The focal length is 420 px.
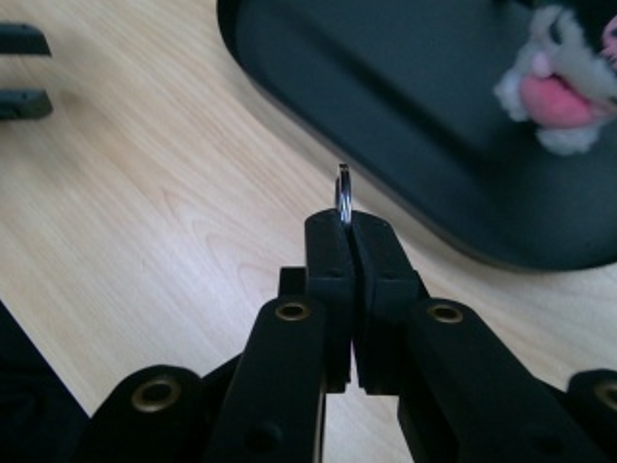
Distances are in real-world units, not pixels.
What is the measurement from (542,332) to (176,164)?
0.805ft

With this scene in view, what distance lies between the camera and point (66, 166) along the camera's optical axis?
30.7cm

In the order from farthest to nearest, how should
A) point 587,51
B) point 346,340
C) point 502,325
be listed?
point 502,325 → point 587,51 → point 346,340

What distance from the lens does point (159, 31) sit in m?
0.310

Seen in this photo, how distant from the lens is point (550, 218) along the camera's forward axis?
0.228 metres

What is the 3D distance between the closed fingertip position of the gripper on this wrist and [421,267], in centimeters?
13.9

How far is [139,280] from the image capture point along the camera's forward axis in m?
0.278

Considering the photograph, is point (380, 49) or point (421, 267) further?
point (380, 49)

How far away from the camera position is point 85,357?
0.907 feet

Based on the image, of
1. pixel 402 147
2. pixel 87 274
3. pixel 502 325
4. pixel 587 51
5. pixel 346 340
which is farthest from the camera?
pixel 87 274

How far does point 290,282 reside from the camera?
0.093 metres

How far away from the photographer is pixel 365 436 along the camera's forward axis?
23.1cm

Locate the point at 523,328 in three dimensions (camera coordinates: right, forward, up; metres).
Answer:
(0.115, 0.222, -0.052)

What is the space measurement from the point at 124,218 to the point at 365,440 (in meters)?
0.210

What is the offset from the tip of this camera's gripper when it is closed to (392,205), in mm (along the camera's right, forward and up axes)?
(41, 137, 24)

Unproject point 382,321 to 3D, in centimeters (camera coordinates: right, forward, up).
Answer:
(1.4, 8.0, -1.7)

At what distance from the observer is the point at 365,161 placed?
0.256 m

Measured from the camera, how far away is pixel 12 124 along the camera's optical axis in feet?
1.066

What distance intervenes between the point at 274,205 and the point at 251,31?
0.126 metres

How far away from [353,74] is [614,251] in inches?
7.05

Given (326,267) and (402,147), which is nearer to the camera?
(326,267)

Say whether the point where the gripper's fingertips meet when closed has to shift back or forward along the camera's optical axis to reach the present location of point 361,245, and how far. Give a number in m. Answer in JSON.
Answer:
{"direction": "back", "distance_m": 0.019}

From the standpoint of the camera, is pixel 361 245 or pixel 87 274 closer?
pixel 361 245

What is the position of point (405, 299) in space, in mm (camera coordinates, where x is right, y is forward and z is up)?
(18, 79, -13)

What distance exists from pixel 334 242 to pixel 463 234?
0.543 feet

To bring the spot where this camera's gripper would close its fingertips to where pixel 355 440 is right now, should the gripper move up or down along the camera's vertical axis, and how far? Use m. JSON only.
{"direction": "down", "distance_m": 0.108}

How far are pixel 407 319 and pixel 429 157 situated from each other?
0.191 meters
